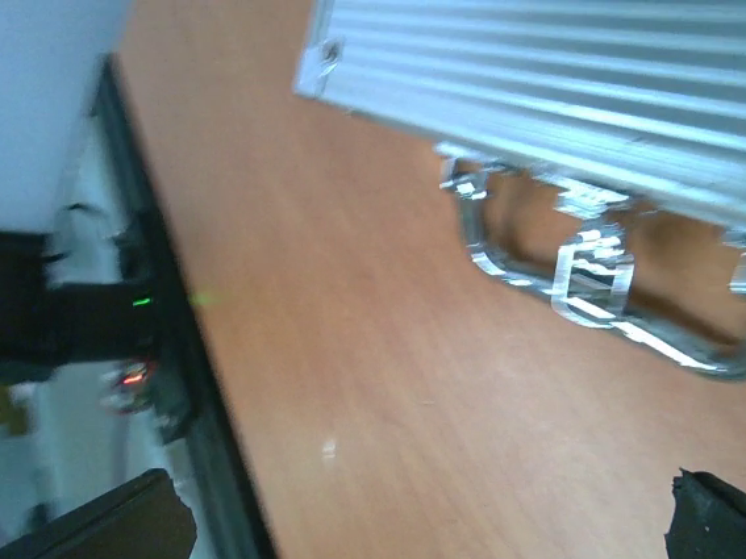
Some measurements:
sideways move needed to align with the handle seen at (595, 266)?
Right by 47 millimetres.
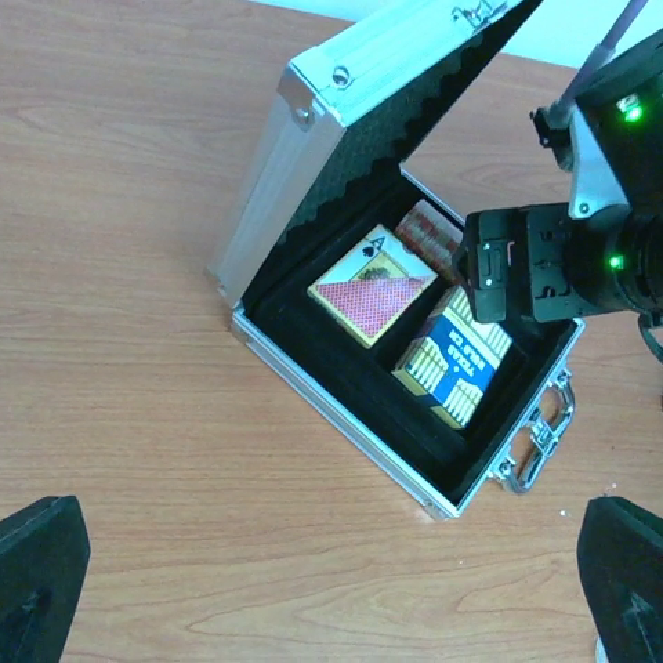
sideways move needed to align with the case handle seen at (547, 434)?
Right by 165 millimetres.
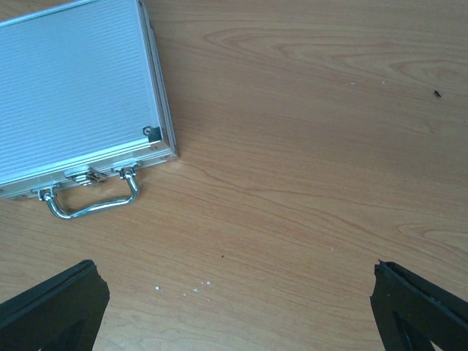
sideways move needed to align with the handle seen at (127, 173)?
Left by 123 millimetres.
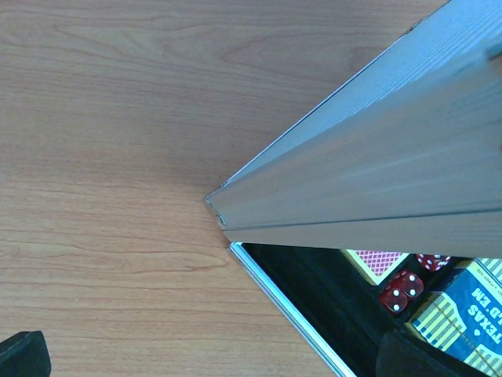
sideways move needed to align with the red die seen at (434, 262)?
Right by 155 millimetres.
